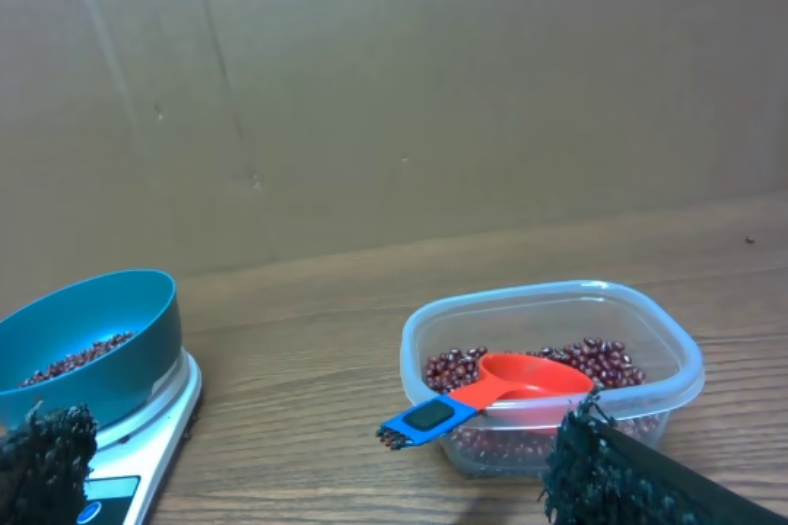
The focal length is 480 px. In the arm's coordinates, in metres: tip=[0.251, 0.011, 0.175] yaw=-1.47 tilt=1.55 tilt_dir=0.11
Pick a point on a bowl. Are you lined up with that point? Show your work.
Bowl: pixel (121, 301)
Going straight down, the gripper lands: below the picture
Error right in the picture ~ -0.223 m
Error up in the picture ~ 0.313 m
Picture right, in the arm's axes = (cos(yaw), sin(yaw)) = (cos(-1.47), sin(-1.47)) = (0.101, -0.995)
Picture up, in the arm's axes = (-sin(yaw), cos(yaw)) = (0.995, 0.101)
Move = error right * picture right + error up * picture up = -0.223 * (0.101, -0.995) + 0.313 * (0.995, 0.101) = (0.289, 0.253) m
Goal = tip + move = (0.251, 0.011) + (0.289, 0.253) = (0.540, 0.264) m
Length of the move = sqrt(0.289**2 + 0.253**2) = 0.384 m
Lined up (within 0.02 m)? 0.384 >= 0.02, so no
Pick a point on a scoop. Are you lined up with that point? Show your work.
Scoop: pixel (521, 376)
Going straight down, the gripper lands: below the picture
Error right in the picture ~ 0.090 m
Error up in the picture ~ 0.156 m
Picture right, in the arm's axes = (cos(yaw), sin(yaw)) = (cos(-1.47), sin(-1.47)) = (0.101, -0.995)
Picture up, in the arm's axes = (-sin(yaw), cos(yaw)) = (0.995, 0.101)
Move = error right * picture right + error up * picture up = 0.090 * (0.101, -0.995) + 0.156 * (0.995, 0.101) = (0.164, -0.074) m
Goal = tip + move = (0.251, 0.011) + (0.164, -0.074) = (0.415, -0.063) m
Length of the move = sqrt(0.164**2 + (-0.074)**2) = 0.180 m
Lined up (within 0.02 m)? 0.180 >= 0.02, so no
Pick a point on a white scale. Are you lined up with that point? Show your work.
White scale: pixel (137, 444)
Going straight down, the gripper lands: below the picture
Error right in the picture ~ -0.177 m
Error up in the picture ~ 0.184 m
Picture right, in the arm's axes = (cos(yaw), sin(yaw)) = (cos(-1.47), sin(-1.47)) = (0.101, -0.995)
Picture up, in the arm's axes = (-sin(yaw), cos(yaw)) = (0.995, 0.101)
Move = error right * picture right + error up * picture up = -0.177 * (0.101, -0.995) + 0.184 * (0.995, 0.101) = (0.165, 0.195) m
Goal = tip + move = (0.251, 0.011) + (0.165, 0.195) = (0.416, 0.206) m
Length of the move = sqrt(0.165**2 + 0.195**2) = 0.255 m
Lined up (within 0.02 m)? 0.255 >= 0.02, so no
